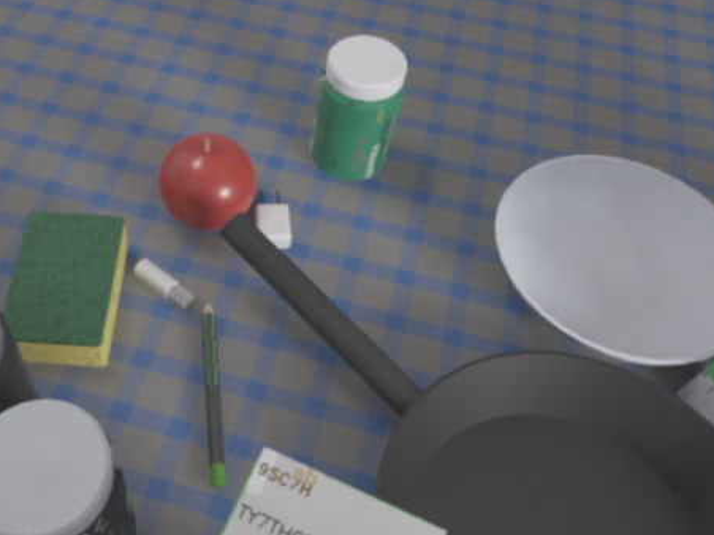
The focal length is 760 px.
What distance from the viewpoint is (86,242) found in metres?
0.517

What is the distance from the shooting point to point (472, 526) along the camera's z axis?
1.587 feet

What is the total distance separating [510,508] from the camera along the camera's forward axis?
494mm

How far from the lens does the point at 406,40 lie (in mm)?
750

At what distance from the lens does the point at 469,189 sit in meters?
0.650

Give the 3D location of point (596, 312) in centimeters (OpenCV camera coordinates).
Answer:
(17.3, 3.3, 59.2)

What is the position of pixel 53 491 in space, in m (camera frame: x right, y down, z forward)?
(-0.129, 0.096, 0.307)

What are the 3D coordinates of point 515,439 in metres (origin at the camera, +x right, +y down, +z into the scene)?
(0.102, 0.113, 0.522)

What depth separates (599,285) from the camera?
23.90 inches

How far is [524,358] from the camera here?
1.686ft

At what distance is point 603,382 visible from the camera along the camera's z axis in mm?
522

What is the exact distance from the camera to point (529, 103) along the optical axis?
721mm
